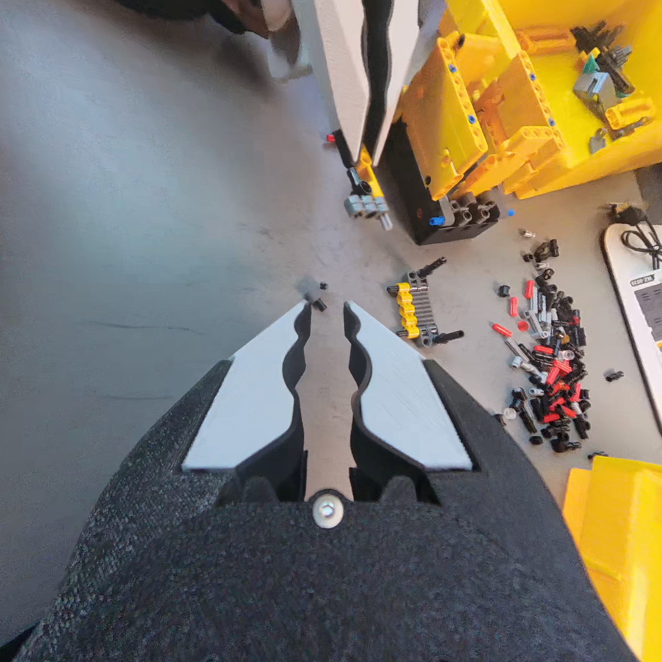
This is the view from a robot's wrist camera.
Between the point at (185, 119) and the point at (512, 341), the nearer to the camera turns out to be the point at (185, 119).
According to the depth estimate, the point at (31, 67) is 158mm from the camera.
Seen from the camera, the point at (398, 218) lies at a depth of 213mm.
